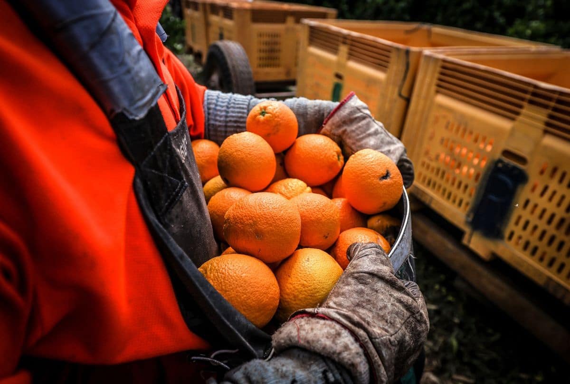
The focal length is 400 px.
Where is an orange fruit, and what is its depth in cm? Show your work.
Location: (244, 285)
Edges: (211, 258), (274, 311)
Apparent span = √((274 - 211)² + (311 - 258)²) = 82 px
Actual span ≈ 7.6 cm
Depth = focal length × actual span / apparent span = 400 × 7.6 / 82 = 37.1 cm
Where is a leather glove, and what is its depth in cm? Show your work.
Location: (350, 329)
Edges: (232, 381), (419, 291)
Apparent span = √((419 - 232)² + (381 - 291)²) = 208 px
Actual span ≈ 17.7 cm
Depth = focal length × actual span / apparent span = 400 × 17.7 / 208 = 34.0 cm
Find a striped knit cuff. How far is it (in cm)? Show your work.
Location: (240, 107)
Edges: (204, 114), (337, 104)
Apparent span = √((337 - 204)² + (114 - 104)²) = 133 px
Actual span ≈ 20.0 cm
Depth = focal length × actual span / apparent span = 400 × 20.0 / 133 = 60.2 cm
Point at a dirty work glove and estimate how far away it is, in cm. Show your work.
Location: (311, 121)
Edges: (203, 105), (405, 148)
Apparent span = √((405 - 203)² + (148 - 105)²) = 207 px
Actual span ≈ 29.6 cm
Depth = focal length × actual span / apparent span = 400 × 29.6 / 207 = 57.2 cm
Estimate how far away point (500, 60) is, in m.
0.83
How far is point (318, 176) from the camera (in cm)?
52.6
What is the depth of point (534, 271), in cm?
64.8
